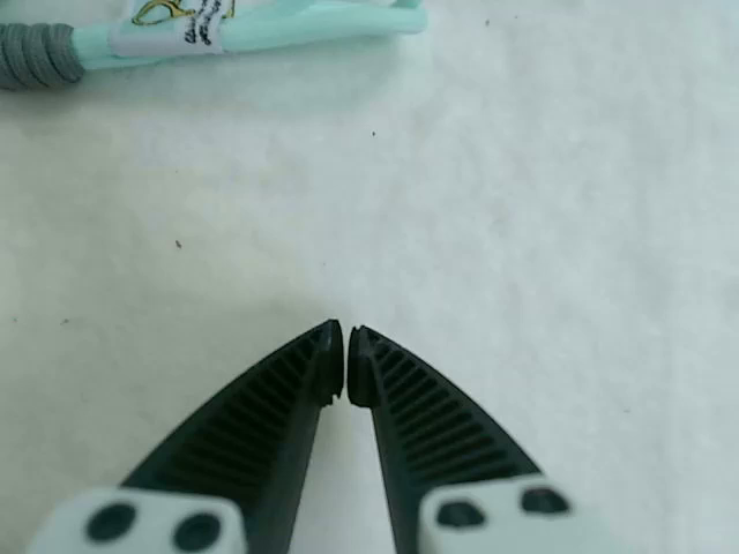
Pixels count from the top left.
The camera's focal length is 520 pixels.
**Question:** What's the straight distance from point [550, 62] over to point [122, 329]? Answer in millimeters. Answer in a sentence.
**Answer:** I'd say 171 mm.

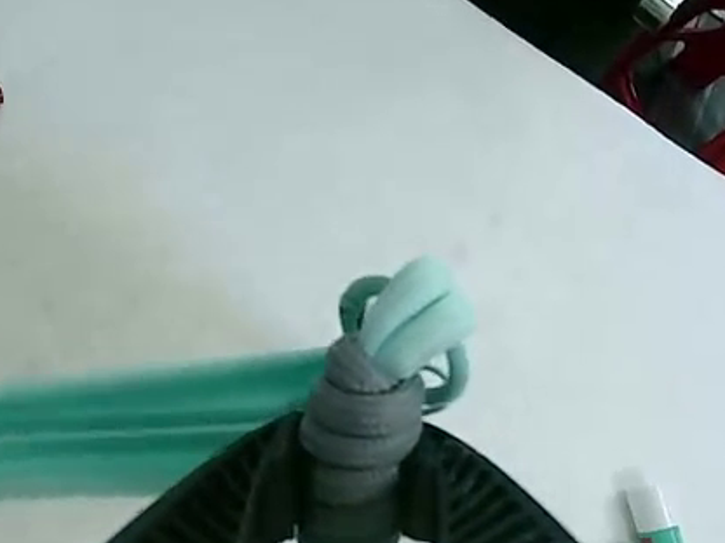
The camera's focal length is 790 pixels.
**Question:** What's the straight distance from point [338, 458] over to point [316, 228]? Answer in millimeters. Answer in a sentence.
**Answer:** I'd say 261 mm.

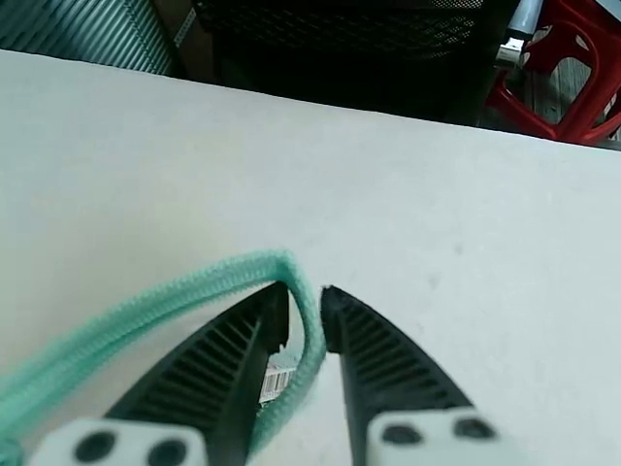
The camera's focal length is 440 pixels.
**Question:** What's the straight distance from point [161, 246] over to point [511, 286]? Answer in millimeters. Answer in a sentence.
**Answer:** I'd say 232 mm.

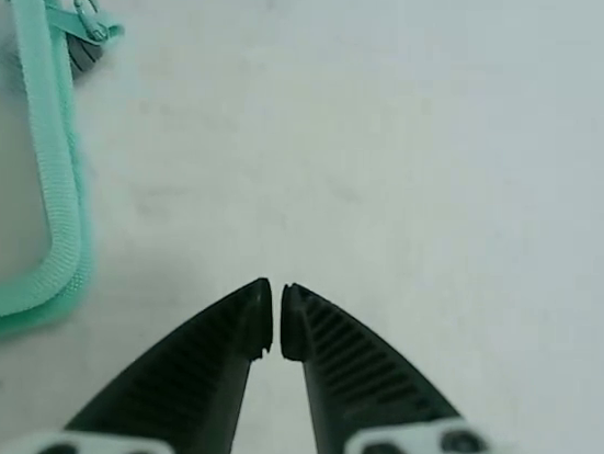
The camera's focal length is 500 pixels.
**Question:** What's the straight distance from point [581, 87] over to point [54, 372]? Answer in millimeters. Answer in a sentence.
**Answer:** I'd say 278 mm.

